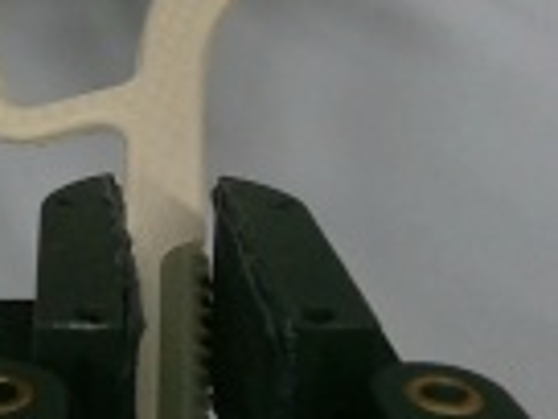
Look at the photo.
Judging by depth only, is the spot at pixel (47, 334) nearer to the viewer than the spot at pixel (387, 75)? True or false?
Answer: True
Judging by depth only, is the spot at pixel (555, 347) nearer to the viewer than the spot at pixel (170, 125)? True or false?
Answer: False
How far would I have to move to get from the spot at pixel (47, 334) to the spot at pixel (170, 125) in a straight line? Report lengths in cm. Number only.
Answer: 4.1
Checking: how far is the spot at pixel (514, 334) from the spot at pixel (408, 125)? Report lengths in cm. Number only.
Answer: 4.7
Is it more than 50 centimetres from the camera to the spot at pixel (408, 125)? True or false?
Answer: False
At what distance from the camera does the spot at pixel (514, 334) appear? Report lengths in cm. Number only.
Answer: 17.8
Find the distance between the spot at pixel (555, 347) and the spot at pixel (387, 75). Report lengths in cm. Number only.
Answer: 6.4
